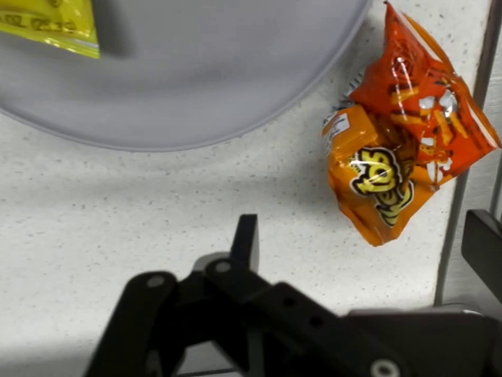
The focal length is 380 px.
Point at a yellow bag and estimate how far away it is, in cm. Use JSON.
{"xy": [49, 21], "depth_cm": 17.0}
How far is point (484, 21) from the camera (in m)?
0.22
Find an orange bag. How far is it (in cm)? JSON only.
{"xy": [410, 136], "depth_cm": 20.3}
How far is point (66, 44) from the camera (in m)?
0.18
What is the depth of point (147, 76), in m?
0.22
